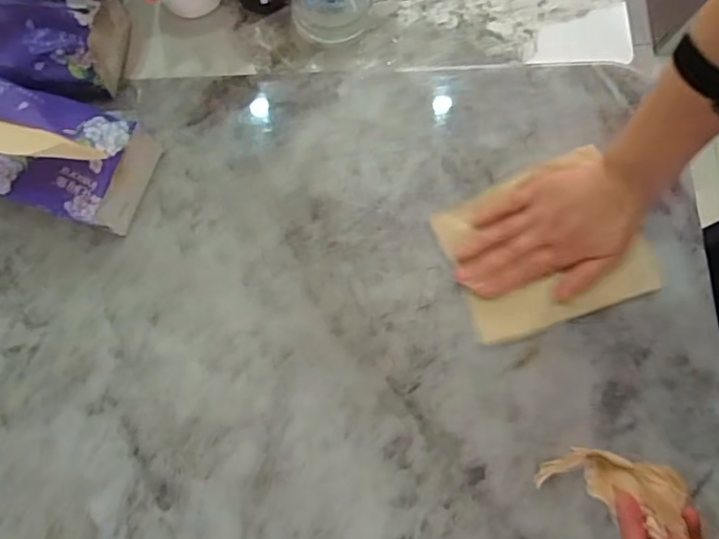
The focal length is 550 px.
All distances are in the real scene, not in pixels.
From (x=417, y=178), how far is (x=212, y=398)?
28.5cm

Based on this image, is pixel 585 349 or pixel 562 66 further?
pixel 562 66

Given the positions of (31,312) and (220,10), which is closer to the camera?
(31,312)

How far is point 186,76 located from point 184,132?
6.3 cm

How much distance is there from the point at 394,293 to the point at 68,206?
297mm

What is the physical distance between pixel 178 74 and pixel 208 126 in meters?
0.068

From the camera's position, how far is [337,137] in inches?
21.48

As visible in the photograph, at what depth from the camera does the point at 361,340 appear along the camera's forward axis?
510 millimetres

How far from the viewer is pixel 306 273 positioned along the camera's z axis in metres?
0.520

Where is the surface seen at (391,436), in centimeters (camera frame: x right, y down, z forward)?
(2.9, 15.1, 49.6)

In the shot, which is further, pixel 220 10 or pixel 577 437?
pixel 220 10

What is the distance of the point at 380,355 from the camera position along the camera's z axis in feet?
1.668

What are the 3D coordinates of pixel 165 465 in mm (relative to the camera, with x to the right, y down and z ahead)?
(-172, 175, 488)

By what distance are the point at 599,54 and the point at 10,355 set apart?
0.655 m

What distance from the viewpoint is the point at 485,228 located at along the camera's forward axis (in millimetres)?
522

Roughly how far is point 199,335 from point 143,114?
0.230 metres

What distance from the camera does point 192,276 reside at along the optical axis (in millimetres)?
519

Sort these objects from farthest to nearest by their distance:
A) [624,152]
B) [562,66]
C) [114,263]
1. [562,66]
2. [114,263]
3. [624,152]

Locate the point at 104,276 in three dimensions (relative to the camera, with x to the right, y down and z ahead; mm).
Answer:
(-241, 7, 517)

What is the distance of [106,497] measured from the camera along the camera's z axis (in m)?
0.482

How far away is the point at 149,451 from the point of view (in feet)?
1.608

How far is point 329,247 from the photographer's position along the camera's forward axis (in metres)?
0.526

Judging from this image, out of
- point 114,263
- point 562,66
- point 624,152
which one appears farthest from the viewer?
point 562,66
